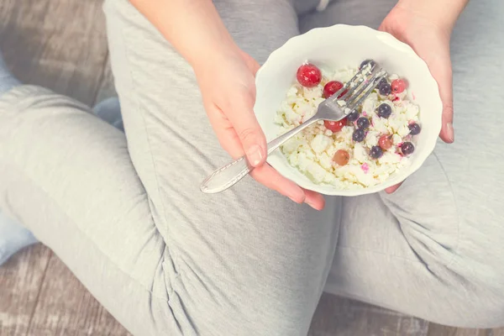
Estimate the physical length of the fork from the picture. [mm] Digits only. Answer: 190
What would you say the width of the white ceramic bowl is? [mm] Digits only. Answer: 165
Please tell me the depth of the white ceramic bowl as seen from the camera. [mm] Digits only. Answer: 711
Calculate the distance from the fork seen at x=322, y=113 to the white ceramic bowl seen at x=342, y=56. [mm] Digits only. Answer: 72
Tell me the distance between the camera and the fork. [mm] Digits only. Answer: 670
